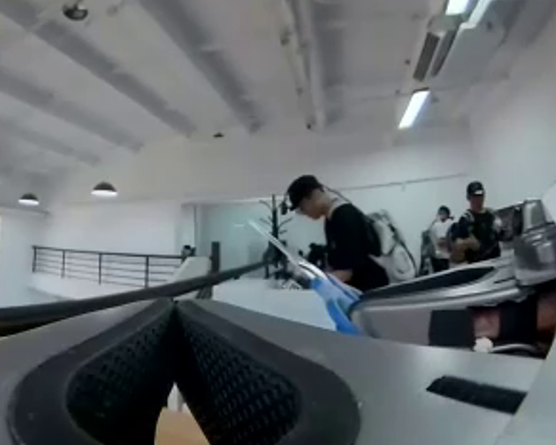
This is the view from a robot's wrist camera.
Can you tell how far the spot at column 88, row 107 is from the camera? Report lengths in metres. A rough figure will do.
That's 3.94 metres.
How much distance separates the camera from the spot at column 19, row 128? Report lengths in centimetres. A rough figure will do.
Roughly 368 centimetres.
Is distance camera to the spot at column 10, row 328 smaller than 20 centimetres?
Nope
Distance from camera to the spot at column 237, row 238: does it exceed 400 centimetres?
Yep
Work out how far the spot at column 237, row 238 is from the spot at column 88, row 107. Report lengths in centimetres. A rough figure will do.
Somewhere around 397 centimetres.
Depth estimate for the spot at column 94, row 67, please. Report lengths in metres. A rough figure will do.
About 2.82 metres.
